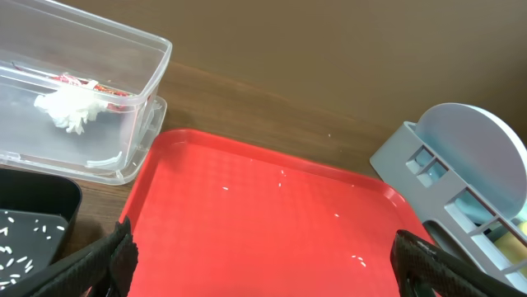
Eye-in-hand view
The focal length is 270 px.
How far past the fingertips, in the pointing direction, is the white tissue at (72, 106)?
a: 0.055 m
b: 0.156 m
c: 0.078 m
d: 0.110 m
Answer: b
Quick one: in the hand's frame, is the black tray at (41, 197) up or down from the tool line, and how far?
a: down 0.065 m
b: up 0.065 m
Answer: a
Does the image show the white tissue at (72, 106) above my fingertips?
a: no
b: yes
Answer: b
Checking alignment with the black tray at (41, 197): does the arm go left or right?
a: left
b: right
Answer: a
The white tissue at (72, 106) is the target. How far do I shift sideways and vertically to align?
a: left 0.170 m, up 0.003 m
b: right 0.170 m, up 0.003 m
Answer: a
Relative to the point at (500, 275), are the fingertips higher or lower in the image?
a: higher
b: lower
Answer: a
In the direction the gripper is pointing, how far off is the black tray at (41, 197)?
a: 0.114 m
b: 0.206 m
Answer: a
